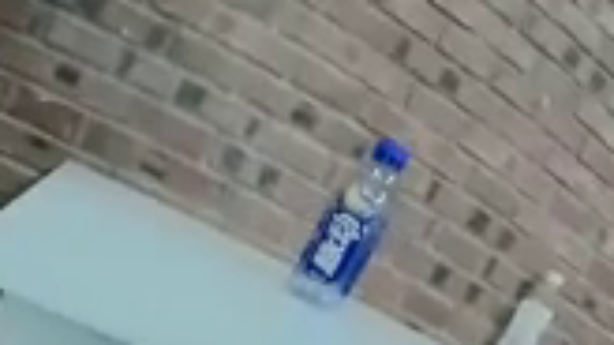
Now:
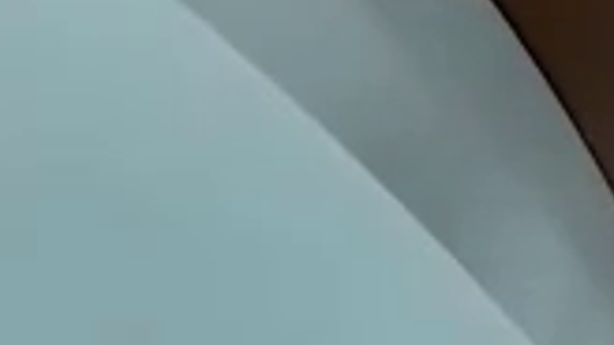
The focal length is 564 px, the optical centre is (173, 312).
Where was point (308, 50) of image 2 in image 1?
out of view
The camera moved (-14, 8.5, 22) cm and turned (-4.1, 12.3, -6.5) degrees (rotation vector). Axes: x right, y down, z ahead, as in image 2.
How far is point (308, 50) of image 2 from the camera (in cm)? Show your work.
Match in image 1: out of view, so can't triangulate
Depth ≈ 13.3 cm
